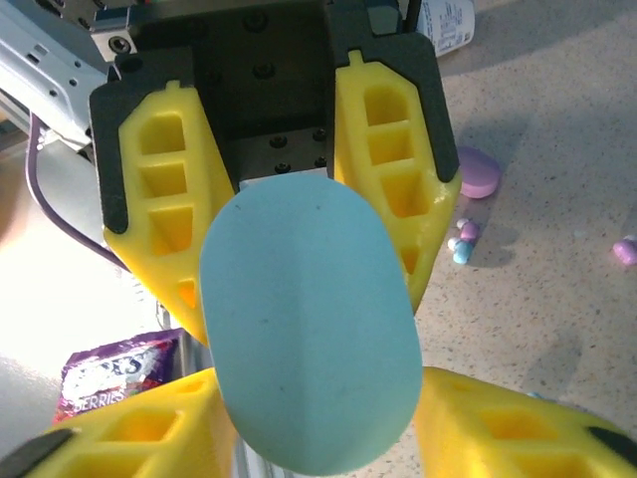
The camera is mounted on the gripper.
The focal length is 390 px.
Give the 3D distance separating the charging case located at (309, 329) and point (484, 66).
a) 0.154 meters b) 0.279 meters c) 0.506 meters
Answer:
c
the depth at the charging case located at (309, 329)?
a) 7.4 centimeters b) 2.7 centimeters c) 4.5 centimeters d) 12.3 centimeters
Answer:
a
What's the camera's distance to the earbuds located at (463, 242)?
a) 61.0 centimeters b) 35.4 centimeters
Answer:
b
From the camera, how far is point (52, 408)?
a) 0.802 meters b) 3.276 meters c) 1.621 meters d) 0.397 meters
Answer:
d
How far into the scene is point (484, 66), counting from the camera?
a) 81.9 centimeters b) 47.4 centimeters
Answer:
b
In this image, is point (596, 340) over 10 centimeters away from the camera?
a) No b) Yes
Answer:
b
